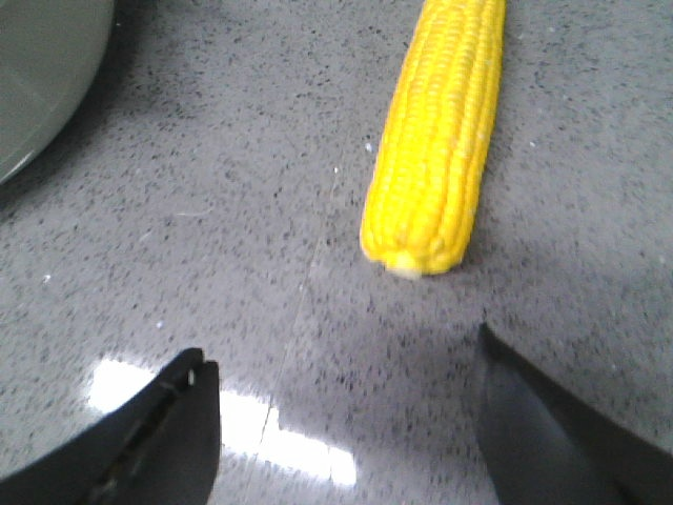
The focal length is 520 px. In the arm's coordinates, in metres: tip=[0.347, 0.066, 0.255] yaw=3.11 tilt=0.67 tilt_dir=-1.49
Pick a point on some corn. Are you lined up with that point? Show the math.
Corn: pixel (422, 202)
Where the gripper would land if lowered vertically: (371, 394)
Gap right in the picture ≈ 0.027 m
Gap up in the picture ≈ 0.075 m
Picture right, in the arm's axes = (cos(yaw), sin(yaw)) = (cos(3.11), sin(3.11)) = (-1.000, 0.032)
Picture up, in the arm's axes = (-sin(yaw), cos(yaw)) = (-0.032, -1.000)
Move = gap right × picture right + gap up × picture up = 0.027 × (-1.000, 0.032) + 0.075 × (-0.032, -1.000) = (-0.029, -0.074) m
Target = tip + move = (0.347, 0.066) + (-0.029, -0.074) = (0.318, -0.008) m
Distance to move = √((-0.029)² + (-0.074)²) = 0.079 m
Lined up (within 0.02 m)? 0.079 ≥ 0.02, so no
